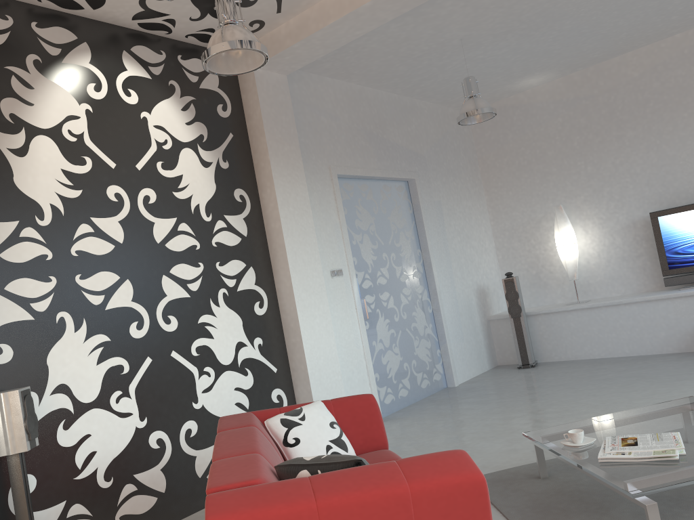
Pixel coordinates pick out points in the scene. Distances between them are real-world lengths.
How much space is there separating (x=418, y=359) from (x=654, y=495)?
3.71m

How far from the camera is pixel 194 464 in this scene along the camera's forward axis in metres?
4.19

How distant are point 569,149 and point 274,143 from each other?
4339mm

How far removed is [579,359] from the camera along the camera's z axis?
23.6 ft

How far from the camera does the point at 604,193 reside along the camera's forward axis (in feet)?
24.4

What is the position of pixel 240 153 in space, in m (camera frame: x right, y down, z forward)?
(-0.89, -0.89, 5.04)

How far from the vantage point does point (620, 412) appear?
360 cm

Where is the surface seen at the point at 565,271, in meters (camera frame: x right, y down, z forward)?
(2.85, 0.15, 7.83)

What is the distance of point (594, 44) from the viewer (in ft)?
21.8

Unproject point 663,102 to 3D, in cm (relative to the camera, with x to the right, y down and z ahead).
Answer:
(367, -183, 697)

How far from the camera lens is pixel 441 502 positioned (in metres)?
1.97

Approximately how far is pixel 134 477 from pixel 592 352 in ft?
17.6

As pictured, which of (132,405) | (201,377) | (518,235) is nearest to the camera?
(132,405)

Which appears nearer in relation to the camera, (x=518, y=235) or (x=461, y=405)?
(x=461, y=405)

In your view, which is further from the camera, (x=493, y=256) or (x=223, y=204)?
(x=493, y=256)

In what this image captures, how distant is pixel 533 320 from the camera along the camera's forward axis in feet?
24.7

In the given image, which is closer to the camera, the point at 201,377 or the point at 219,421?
the point at 219,421

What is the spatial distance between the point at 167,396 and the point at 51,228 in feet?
4.40

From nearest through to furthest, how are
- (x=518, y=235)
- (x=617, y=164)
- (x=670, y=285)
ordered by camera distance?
1. (x=670, y=285)
2. (x=617, y=164)
3. (x=518, y=235)

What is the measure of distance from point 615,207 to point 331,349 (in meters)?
4.32

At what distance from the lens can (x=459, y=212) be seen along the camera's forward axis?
7801 mm

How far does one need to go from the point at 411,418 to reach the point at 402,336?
1009mm

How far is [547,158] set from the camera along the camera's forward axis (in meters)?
7.86
